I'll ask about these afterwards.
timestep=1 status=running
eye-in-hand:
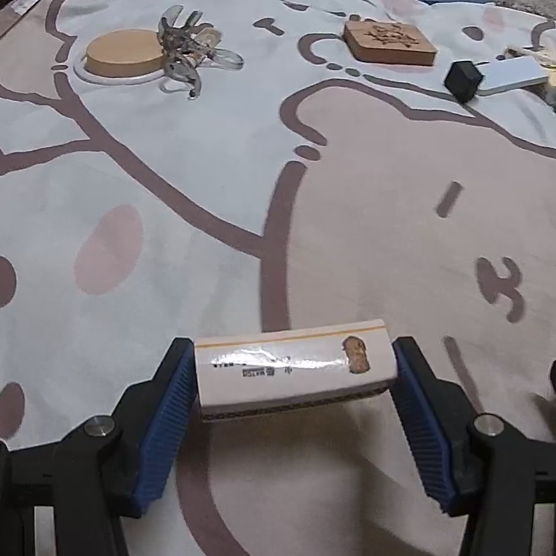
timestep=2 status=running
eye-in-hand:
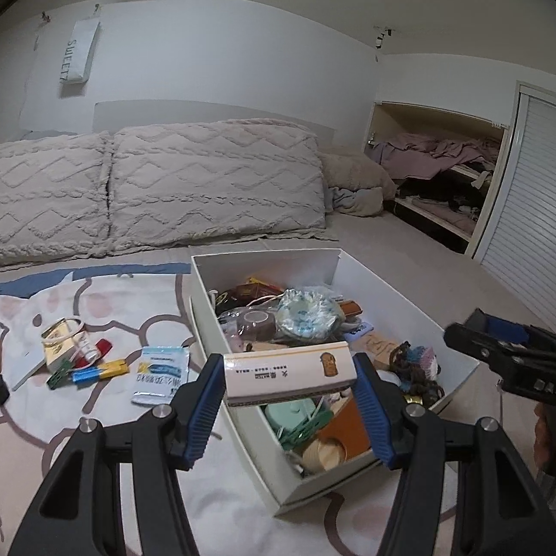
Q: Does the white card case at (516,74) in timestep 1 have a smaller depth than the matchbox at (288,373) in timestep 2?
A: no
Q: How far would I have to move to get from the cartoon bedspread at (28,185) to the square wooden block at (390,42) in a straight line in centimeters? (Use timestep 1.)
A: 30.1
